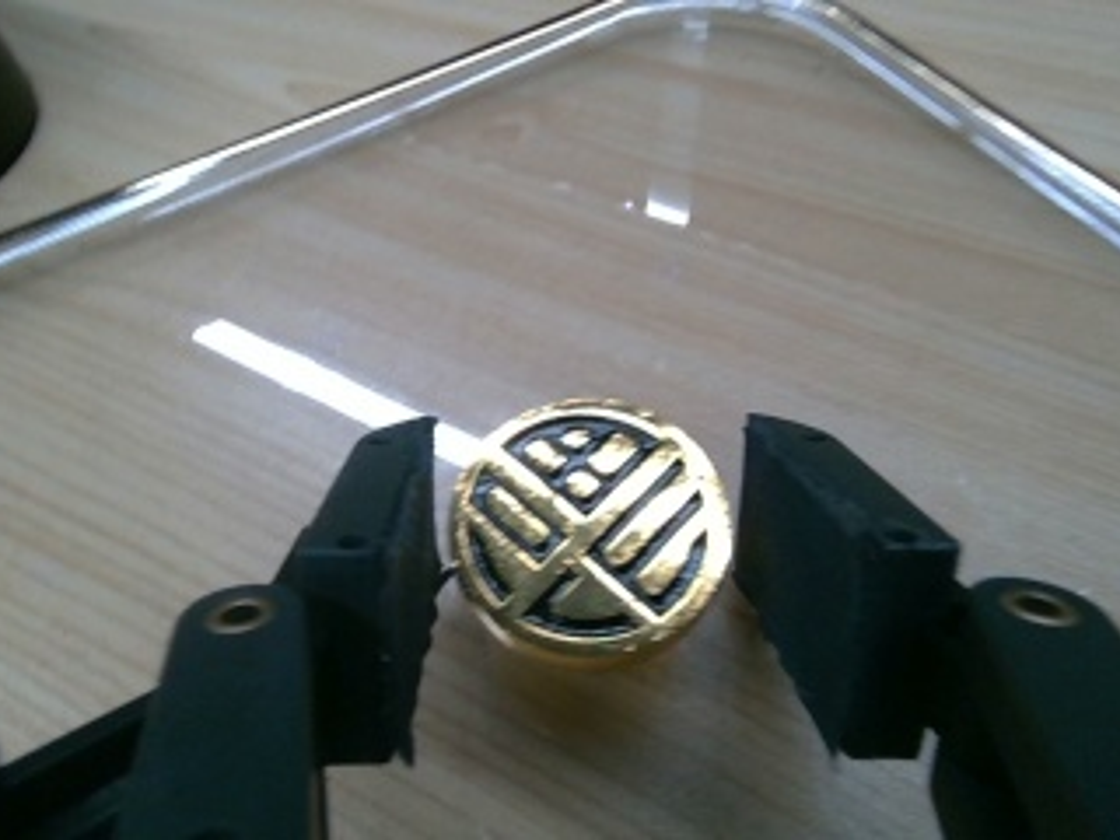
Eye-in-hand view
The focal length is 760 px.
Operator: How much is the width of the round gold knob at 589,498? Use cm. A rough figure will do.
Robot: 3 centimetres
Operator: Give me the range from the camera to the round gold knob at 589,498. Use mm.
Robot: 81 millimetres
